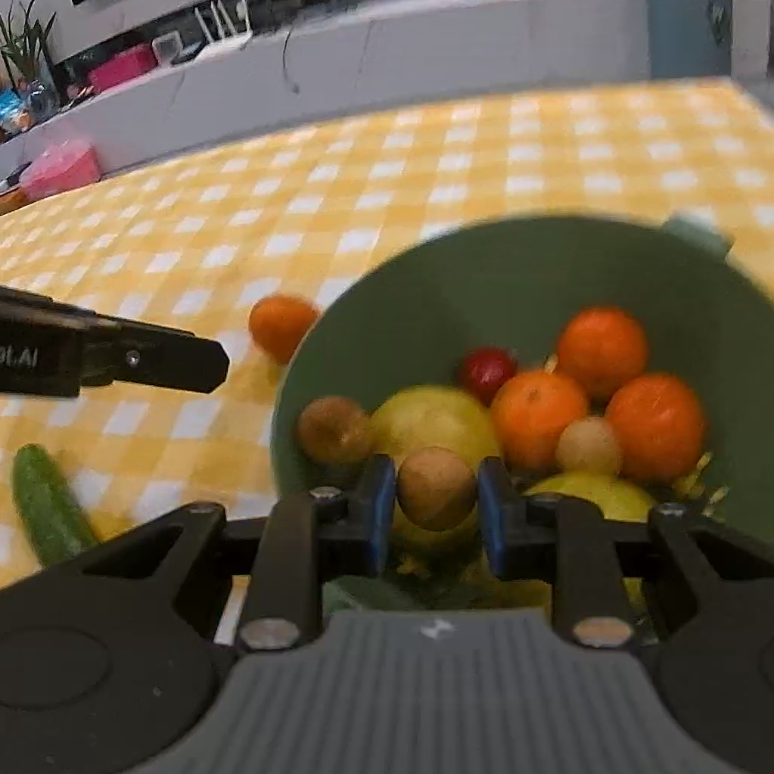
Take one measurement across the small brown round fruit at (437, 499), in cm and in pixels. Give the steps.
True span ≈ 2.2 cm
Opposite edges: (437, 447), (437, 531)
Span in the image = 531 − 447 = 84 px
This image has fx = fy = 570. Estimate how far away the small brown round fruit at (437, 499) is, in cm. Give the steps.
Distance from the camera = focal length × true span / span in the image = 570 × 2.2 / 84 = 14.9 cm
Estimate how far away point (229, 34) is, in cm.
175.1
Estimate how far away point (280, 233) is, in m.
0.45
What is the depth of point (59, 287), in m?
0.48
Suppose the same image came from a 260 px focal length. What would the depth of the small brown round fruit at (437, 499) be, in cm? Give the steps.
Distance from the camera = focal length × true span / span in the image = 260 × 2.2 / 84 = 6.8 cm
